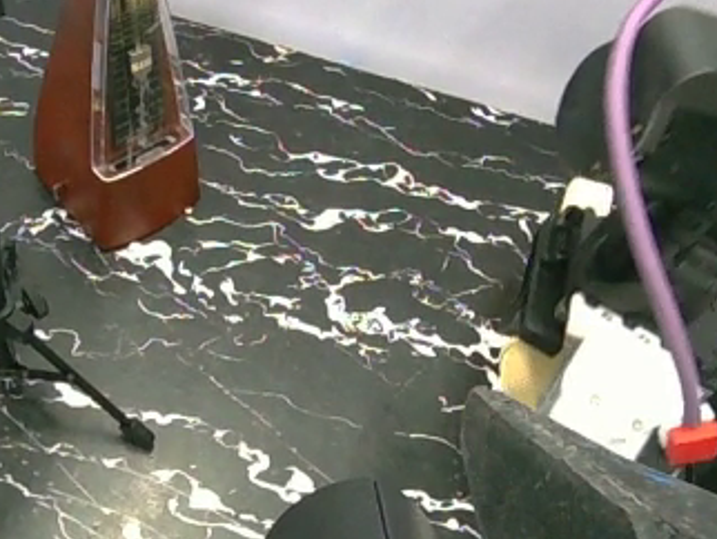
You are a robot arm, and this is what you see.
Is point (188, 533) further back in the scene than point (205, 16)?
No.
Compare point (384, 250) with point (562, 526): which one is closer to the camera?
Point (562, 526).
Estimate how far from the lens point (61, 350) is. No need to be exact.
56 cm.
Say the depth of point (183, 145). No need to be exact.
61 cm.
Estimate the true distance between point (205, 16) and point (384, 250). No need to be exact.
29 cm.
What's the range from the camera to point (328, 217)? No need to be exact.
68 cm.
